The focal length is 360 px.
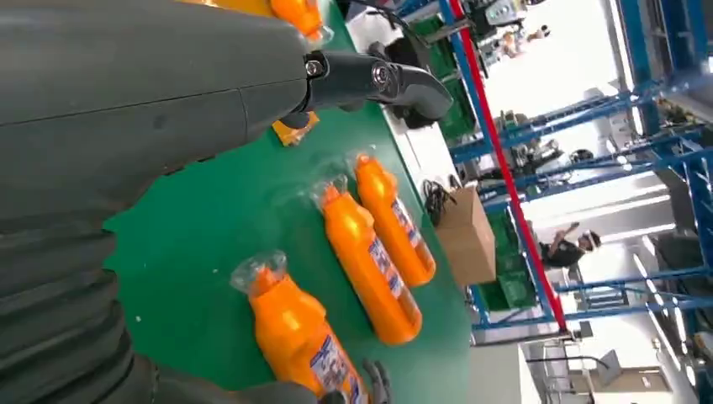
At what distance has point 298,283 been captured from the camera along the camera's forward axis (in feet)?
1.535

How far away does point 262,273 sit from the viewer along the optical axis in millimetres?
361

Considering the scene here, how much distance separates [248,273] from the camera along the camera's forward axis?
0.364 meters

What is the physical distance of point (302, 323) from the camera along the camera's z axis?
1.180 feet

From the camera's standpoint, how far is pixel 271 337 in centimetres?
35.4

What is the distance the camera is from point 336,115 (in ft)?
2.294

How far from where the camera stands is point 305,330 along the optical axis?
0.359m

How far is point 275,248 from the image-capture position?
45.0 cm

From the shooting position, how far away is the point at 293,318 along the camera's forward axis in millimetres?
358
